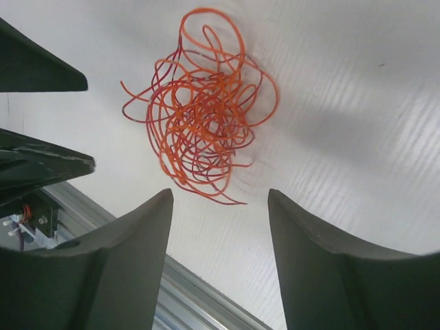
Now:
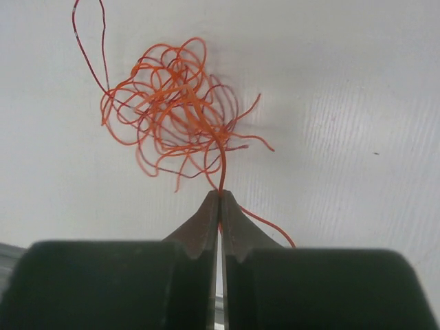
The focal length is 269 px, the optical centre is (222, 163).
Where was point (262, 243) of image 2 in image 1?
on the gripper
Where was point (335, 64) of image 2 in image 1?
out of view
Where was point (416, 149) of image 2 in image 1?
out of view
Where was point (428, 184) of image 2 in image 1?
out of view
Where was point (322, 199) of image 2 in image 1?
out of view
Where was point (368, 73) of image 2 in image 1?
out of view
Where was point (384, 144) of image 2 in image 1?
out of view
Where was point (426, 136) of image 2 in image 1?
out of view
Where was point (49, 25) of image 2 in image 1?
out of view
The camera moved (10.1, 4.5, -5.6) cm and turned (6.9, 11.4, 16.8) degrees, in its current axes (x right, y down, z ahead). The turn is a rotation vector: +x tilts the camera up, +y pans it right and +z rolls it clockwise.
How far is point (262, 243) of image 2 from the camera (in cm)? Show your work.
Same point in image 1: it moves with the camera, so can't triangulate
Estimated depth: about 8.2 cm
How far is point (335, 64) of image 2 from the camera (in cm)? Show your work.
Same point in image 1: out of view, so can't triangulate
Estimated depth: about 23.9 cm
